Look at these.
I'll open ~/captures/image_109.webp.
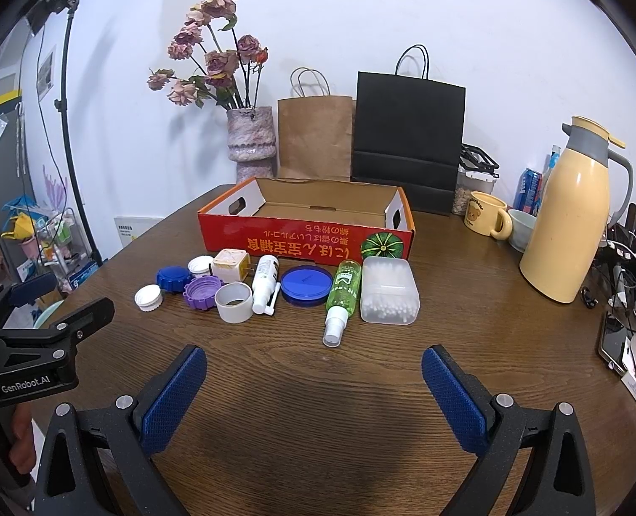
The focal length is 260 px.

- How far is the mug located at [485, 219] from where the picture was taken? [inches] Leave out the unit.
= 18.8
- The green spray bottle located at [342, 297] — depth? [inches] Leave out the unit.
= 10.9
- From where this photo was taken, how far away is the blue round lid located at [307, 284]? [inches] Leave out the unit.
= 12.5
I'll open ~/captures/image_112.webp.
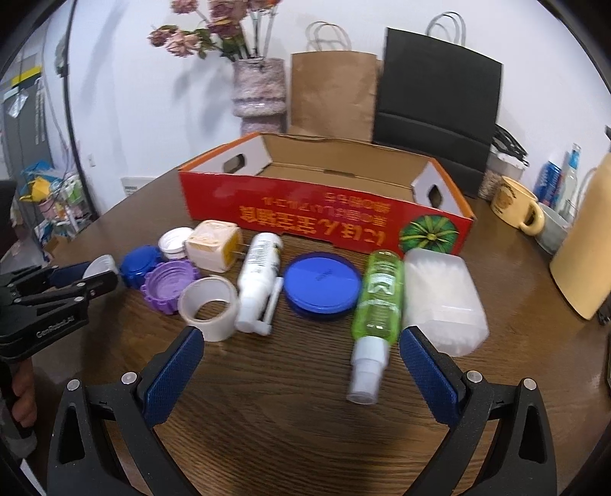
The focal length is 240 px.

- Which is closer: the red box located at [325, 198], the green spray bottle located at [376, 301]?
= green spray bottle
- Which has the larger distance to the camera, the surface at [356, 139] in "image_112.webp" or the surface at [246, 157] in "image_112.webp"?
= surface at [356, 139] in "image_112.webp"
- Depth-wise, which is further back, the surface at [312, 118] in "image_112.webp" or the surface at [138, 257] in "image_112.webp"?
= surface at [312, 118] in "image_112.webp"
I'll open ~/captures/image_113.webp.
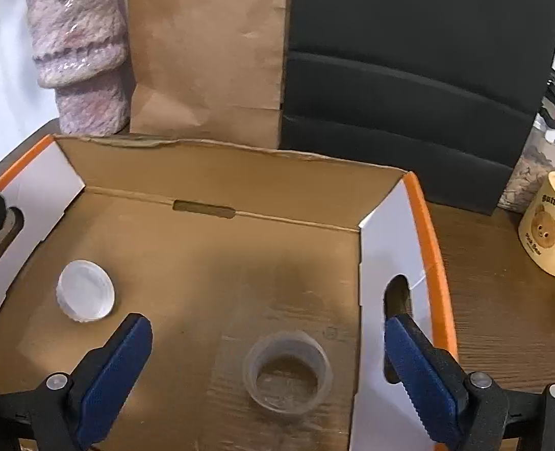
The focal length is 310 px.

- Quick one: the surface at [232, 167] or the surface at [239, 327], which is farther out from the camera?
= surface at [232, 167]
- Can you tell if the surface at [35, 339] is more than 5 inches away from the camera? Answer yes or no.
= Yes.
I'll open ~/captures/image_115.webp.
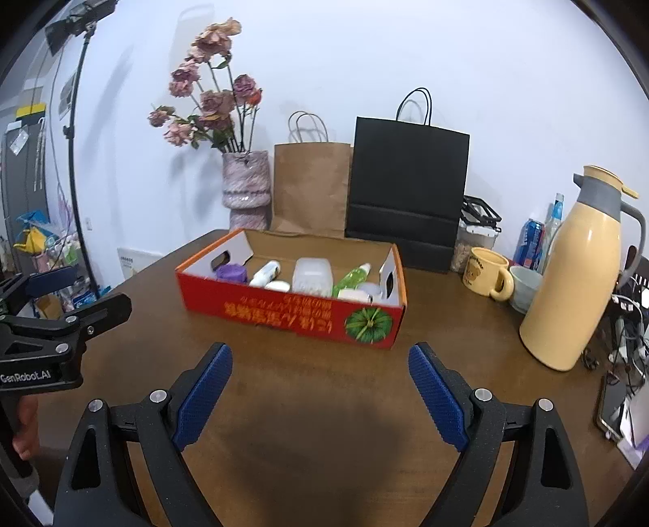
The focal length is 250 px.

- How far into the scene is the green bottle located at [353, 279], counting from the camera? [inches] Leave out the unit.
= 16.5
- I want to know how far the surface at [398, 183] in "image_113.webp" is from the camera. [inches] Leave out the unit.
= 8.9
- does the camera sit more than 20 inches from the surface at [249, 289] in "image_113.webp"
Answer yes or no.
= No.
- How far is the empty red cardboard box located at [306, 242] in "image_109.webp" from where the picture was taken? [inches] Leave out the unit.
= 14.4
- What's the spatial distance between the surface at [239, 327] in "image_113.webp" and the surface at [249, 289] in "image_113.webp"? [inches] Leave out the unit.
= 1.2
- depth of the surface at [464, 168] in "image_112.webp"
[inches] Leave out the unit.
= 14.8
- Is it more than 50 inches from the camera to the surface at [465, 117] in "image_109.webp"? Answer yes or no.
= No.
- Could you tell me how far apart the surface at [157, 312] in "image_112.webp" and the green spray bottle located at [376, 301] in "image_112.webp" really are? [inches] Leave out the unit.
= 7.1
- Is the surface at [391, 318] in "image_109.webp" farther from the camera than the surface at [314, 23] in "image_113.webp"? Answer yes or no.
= Yes.
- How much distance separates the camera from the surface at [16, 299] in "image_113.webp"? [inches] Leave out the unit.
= 7.2
